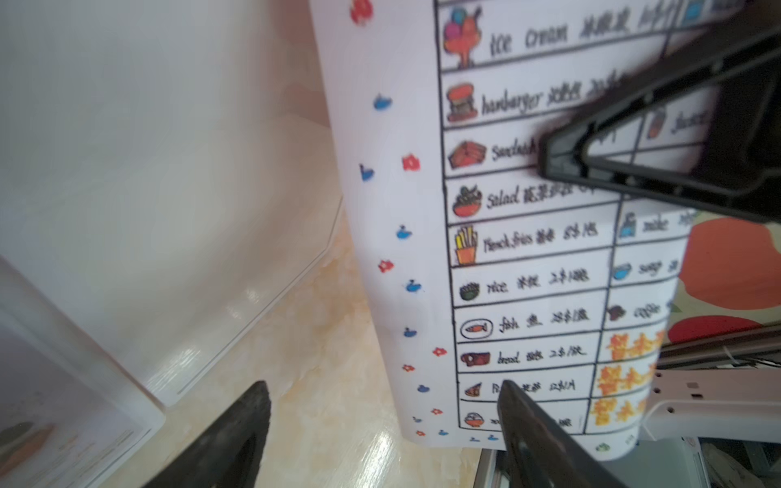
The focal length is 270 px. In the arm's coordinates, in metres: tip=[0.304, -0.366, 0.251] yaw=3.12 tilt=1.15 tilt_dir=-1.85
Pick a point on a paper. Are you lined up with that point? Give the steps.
Paper: pixel (519, 271)
Where the gripper would land if lowered vertically: (265, 427)
Error right in the image ~ 0.049 m
Error up in the image ~ 0.043 m
Image right, in the arm's axes = (cos(yaw), sin(yaw)) = (cos(3.12), sin(3.12)) = (-1.000, 0.022)
Image up, in the arm's axes = (-sin(yaw), cos(yaw)) = (-0.022, -1.000)
Move = error right * image right + error up * image up = 0.049 * (-1.000, 0.022) + 0.043 * (-0.022, -1.000) = (-0.050, -0.042) m
Goal = tip + move = (0.304, -0.366) + (-0.050, -0.042) = (0.254, -0.408) m
Length of the move = sqrt((-0.050)**2 + (-0.042)**2) = 0.065 m
Lined up (within 0.02 m)? 0.065 >= 0.02, so no
